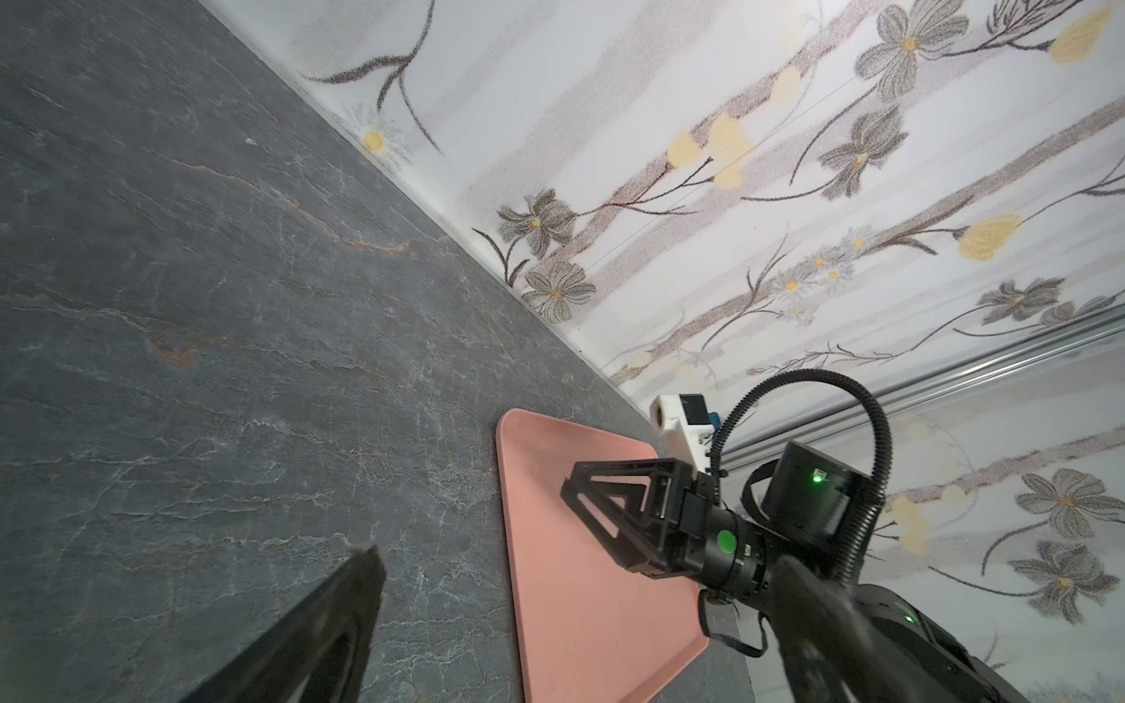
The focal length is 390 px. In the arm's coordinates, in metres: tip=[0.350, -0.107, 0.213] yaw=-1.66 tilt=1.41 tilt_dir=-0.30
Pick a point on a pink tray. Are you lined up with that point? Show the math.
Pink tray: pixel (607, 625)
Going straight down, the gripper lands at: (208, 689)
Error right in the image ≈ 0.314 m
Error up in the image ≈ 0.084 m
Image right, in the arm's axes = (cos(yaw), sin(yaw)) = (cos(-1.66), sin(-1.66)) = (-0.089, -0.996)
Image up, in the arm's axes = (-sin(yaw), cos(yaw)) = (0.996, -0.089)
Move = error right × image right + error up × image up = 0.314 × (-0.089, -0.996) + 0.084 × (0.996, -0.089) = (0.056, -0.320) m
Target = tip + move = (0.350, -0.107) + (0.056, -0.320) = (0.406, -0.427) m
Distance to move = √(0.056² + (-0.320)²) = 0.325 m
Lined up (within 0.02 m)? 0.325 ≥ 0.02, so no
